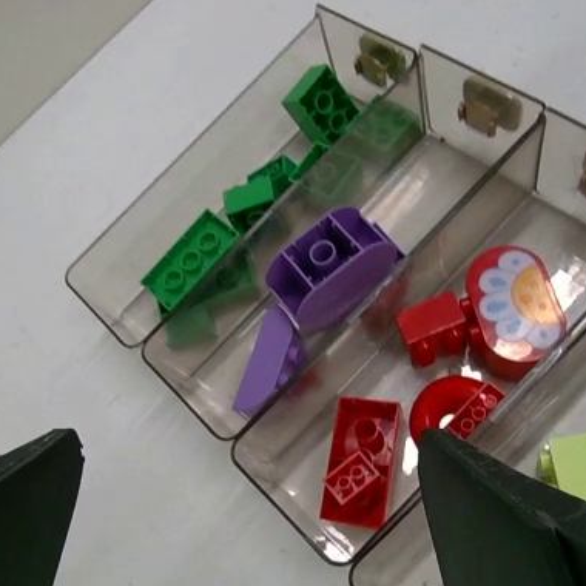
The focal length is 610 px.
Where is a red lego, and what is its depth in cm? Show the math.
Position in the image: (367, 424)
Edges: (352, 523), (371, 400)
Size in the image = sqrt((371 - 352)^2 + (523 - 400)^2) = 124 px
Physical size: about 6.3 cm
Depth = focal length * physical size / size in the image = 610 * 6.3 / 124 = 31.0 cm
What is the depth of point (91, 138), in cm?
47.7
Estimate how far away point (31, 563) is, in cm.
11.9
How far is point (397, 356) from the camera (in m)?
0.339
